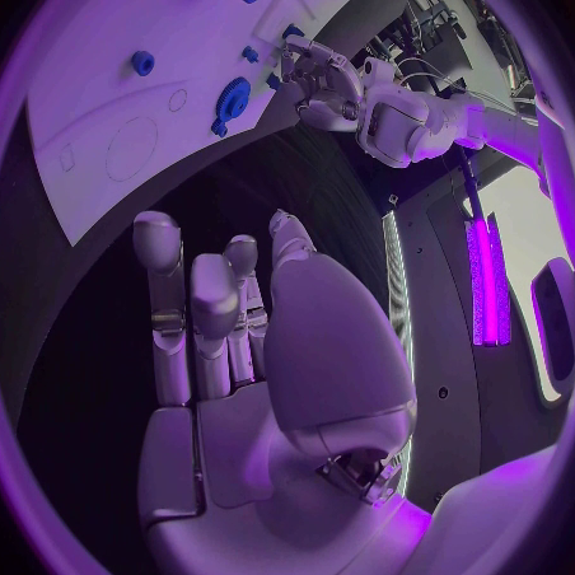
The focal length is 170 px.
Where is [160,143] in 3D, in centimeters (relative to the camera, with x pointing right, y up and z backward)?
(-14.7, 13.4, -13.8)

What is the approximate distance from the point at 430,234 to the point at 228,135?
206.3cm

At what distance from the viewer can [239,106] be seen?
193mm

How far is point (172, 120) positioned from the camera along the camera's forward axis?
0.13m

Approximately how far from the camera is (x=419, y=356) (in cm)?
106.9

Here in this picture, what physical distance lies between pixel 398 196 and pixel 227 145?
2578 mm

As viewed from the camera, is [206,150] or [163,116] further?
[206,150]

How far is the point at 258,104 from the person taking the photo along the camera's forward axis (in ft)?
0.87

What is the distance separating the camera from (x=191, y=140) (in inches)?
7.37

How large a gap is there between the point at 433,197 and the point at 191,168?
2544mm

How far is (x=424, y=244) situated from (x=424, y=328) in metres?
0.80

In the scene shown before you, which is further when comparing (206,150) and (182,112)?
(206,150)

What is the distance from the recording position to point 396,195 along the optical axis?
2.04 meters

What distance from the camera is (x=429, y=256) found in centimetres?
136.6

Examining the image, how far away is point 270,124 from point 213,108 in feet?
0.98

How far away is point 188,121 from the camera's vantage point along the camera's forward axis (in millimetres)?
154

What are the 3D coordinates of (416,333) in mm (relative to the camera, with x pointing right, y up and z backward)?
(1069, -316, -1170)

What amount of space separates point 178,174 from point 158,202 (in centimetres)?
5.2

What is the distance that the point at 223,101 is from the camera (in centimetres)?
16.6

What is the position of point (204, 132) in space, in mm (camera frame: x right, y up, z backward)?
(-126, 187, -200)
